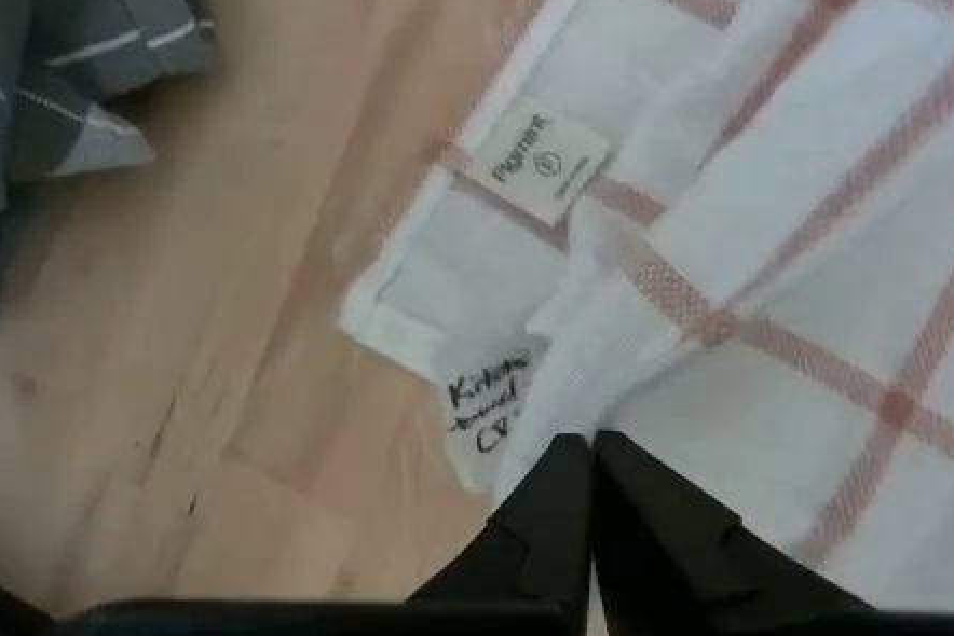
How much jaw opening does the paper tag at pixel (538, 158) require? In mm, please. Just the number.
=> 28
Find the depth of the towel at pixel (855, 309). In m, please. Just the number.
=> 0.161
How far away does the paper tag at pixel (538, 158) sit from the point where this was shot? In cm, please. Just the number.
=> 18.2
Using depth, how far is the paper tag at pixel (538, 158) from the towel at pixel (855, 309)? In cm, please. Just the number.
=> 8.6
